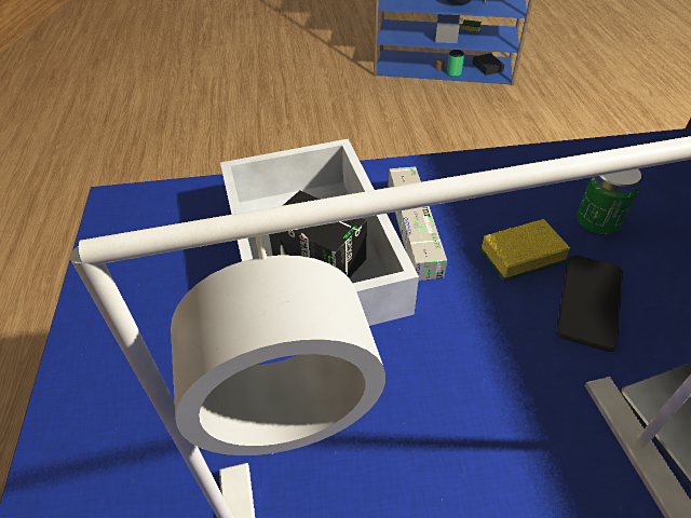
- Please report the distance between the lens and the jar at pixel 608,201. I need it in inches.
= 29.7
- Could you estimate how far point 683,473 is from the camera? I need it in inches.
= 21.8
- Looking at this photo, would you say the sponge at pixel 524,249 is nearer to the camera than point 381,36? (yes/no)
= Yes.
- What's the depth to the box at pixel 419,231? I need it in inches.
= 30.0
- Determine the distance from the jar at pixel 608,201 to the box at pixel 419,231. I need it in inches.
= 10.4
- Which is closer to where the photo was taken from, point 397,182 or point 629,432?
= point 629,432
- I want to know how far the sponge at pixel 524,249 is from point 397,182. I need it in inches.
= 8.5
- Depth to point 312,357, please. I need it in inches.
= 11.9
